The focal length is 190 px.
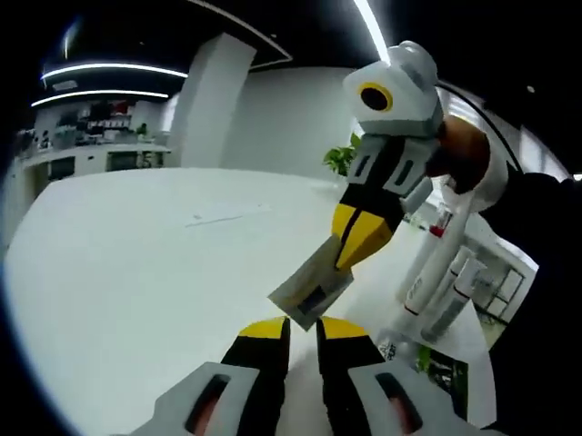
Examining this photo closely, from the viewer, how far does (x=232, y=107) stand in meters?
2.248

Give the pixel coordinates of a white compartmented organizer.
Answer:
[498, 283]

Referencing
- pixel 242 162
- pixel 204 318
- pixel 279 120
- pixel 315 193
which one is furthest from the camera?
pixel 242 162

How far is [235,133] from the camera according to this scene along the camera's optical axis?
124.86 inches

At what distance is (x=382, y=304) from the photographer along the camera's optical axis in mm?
250

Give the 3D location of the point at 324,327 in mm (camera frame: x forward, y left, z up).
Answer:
(90, -13, -50)

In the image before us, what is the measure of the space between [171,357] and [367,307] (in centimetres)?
23.9

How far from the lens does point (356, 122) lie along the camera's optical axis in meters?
2.215

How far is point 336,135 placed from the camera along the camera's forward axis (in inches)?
93.50

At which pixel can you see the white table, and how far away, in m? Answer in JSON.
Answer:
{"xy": [136, 272], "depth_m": 0.164}

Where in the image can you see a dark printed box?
(446, 368)

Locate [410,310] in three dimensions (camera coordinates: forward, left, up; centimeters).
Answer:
(19.5, -13.6, -9.9)

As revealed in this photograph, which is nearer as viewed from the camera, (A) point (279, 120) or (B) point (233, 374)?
(B) point (233, 374)

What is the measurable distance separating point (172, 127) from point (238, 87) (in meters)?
1.134

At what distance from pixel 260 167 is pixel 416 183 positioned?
3171 millimetres

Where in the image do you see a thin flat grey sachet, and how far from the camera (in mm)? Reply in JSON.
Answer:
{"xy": [312, 286], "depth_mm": 132}

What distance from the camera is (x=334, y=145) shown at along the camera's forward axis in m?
2.422

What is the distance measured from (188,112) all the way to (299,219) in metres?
2.448

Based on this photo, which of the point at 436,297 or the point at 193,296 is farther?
the point at 436,297

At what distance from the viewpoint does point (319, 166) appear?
8.474 feet

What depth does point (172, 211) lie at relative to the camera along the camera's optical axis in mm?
337
